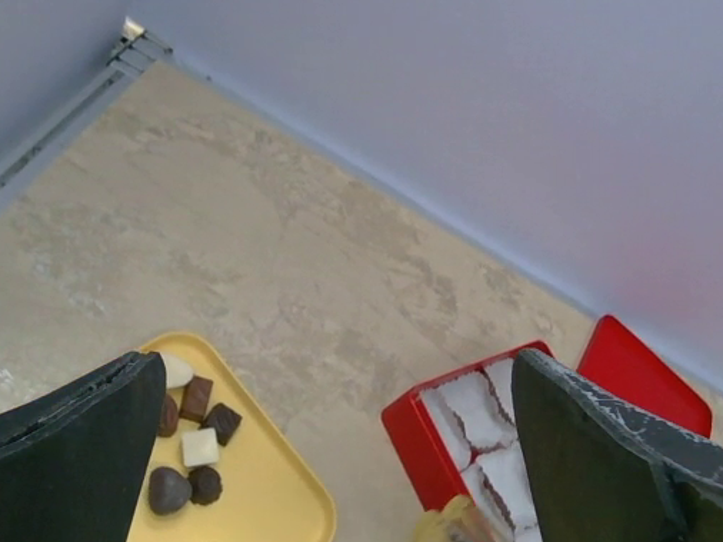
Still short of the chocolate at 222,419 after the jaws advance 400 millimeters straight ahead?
no
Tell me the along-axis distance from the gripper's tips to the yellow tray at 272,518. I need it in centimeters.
9.6 centimeters
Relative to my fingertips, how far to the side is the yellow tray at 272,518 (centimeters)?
6.8 centimeters left
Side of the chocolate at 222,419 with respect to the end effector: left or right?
left
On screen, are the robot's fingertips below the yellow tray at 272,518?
no
